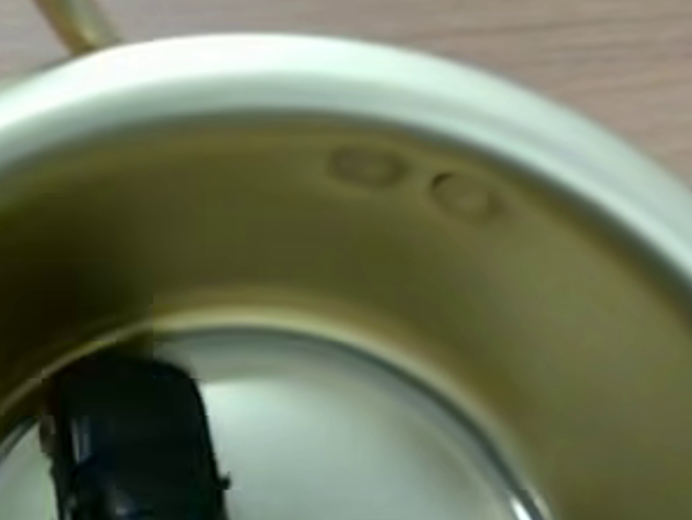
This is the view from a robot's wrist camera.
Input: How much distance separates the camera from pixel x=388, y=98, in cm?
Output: Around 11.8 cm
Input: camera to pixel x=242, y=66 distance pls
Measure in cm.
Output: Around 11.7 cm
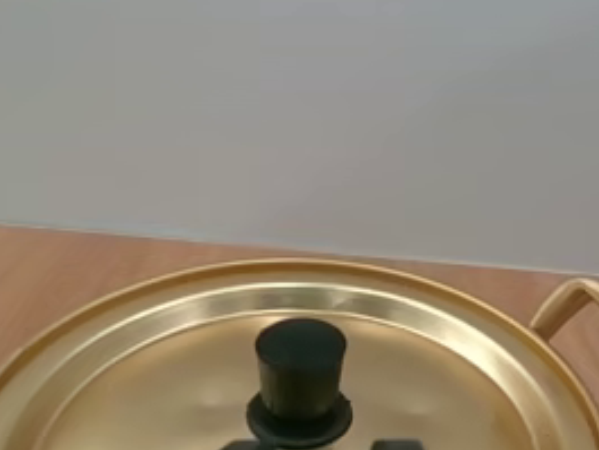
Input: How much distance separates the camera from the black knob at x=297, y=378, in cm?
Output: Around 21.0 cm
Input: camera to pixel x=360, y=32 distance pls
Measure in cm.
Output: Around 39.0 cm
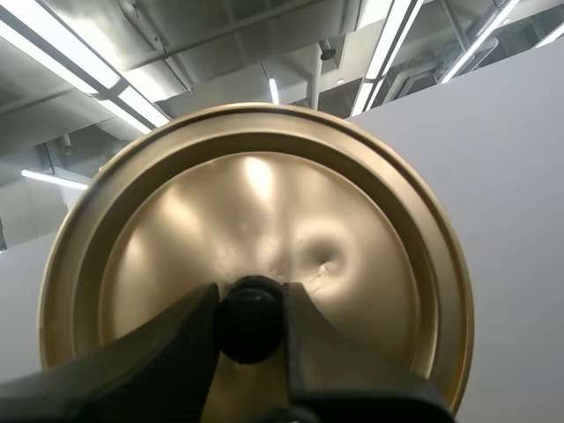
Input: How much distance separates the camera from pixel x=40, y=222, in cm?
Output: Around 256.8 cm
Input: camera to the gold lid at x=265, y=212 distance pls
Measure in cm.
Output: Around 14.3 cm
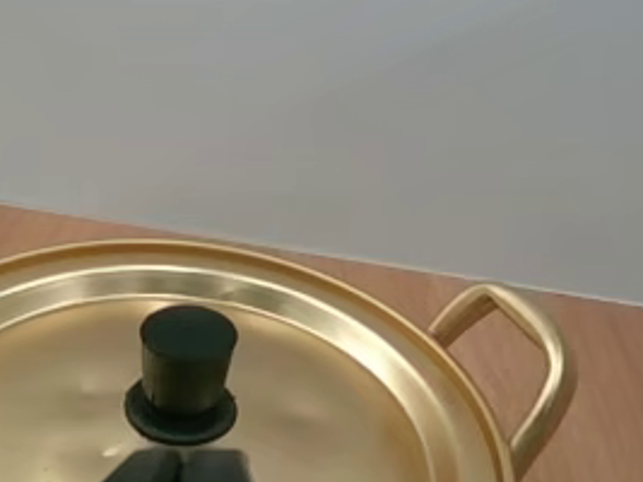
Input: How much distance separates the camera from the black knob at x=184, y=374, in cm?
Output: Around 20.9 cm
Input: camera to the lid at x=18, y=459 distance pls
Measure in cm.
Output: Around 20.9 cm
